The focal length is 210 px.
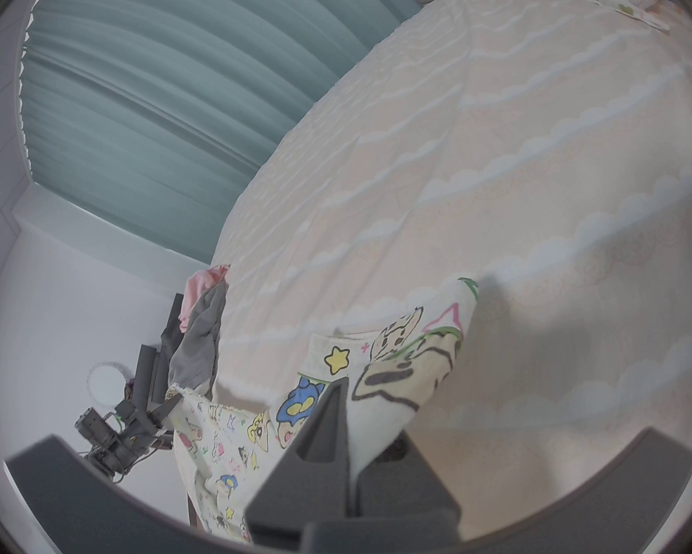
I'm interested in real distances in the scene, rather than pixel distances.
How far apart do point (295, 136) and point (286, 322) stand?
73.4 centimetres

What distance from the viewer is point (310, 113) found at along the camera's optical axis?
0.69m

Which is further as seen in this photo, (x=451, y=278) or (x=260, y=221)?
(x=260, y=221)

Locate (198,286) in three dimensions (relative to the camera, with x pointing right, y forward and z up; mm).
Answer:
(-460, 591, -33)

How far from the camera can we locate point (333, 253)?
22.8cm

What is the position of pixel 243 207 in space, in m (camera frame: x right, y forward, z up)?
(-0.470, 0.902, 0.315)

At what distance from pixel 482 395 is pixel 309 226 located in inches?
10.46

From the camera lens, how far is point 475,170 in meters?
0.13

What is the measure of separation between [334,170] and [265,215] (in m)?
0.30

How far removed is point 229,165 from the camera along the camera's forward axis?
1236 mm

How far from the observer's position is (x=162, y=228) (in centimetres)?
172.4

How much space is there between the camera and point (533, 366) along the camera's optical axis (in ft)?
0.26

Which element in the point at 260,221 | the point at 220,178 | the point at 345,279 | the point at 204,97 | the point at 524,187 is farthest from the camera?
the point at 220,178

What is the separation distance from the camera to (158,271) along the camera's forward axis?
192.2 centimetres

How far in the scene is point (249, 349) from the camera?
1.027ft

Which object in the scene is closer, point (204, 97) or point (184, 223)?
point (204, 97)

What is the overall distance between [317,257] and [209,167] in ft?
5.01

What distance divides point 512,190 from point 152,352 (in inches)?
107.44

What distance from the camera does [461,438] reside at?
8.8cm

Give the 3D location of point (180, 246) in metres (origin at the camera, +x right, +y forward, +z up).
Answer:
(-1.823, 1.998, 0.323)

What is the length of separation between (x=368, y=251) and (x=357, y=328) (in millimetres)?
68

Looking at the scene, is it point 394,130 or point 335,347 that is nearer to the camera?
point 335,347

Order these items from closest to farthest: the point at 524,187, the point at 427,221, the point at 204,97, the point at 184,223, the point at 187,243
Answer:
the point at 524,187 < the point at 427,221 < the point at 204,97 < the point at 184,223 < the point at 187,243
